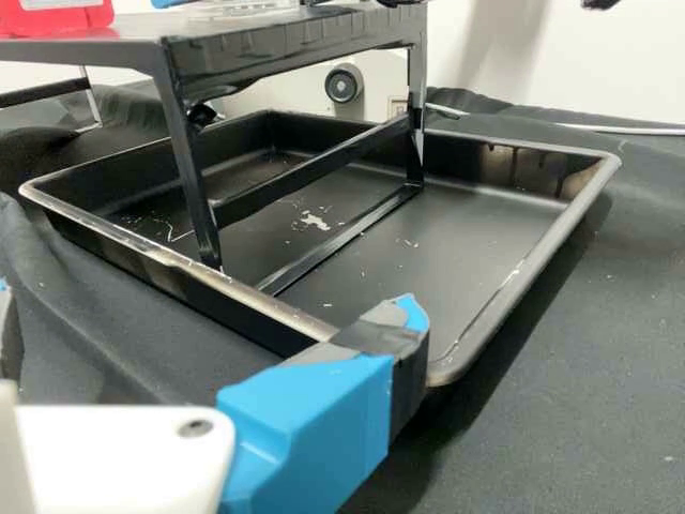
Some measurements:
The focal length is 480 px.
Q: depth from camera for the tray at (514, 290)
Answer in mm.
A: 208
Q: Tell me the distance between the camera and pixel (657, 164). Answer in mm.
A: 415
Q: Along the viewing direction, how far away is pixel (536, 384), in mm?
A: 222
Q: Estimate how far from the lens pixel (34, 18) is. Answer in mm.
A: 283
Q: In terms of distance from the camera, does pixel (195, 209) exceed pixel (639, 39)?
A: No.
Q: Okay, pixel (579, 456) versus pixel (559, 136): which one's closer to the camera?
A: pixel (579, 456)
Q: Let me check the distance from the tray at (514, 290) to pixel (657, 164). Answer in mm.
A: 300
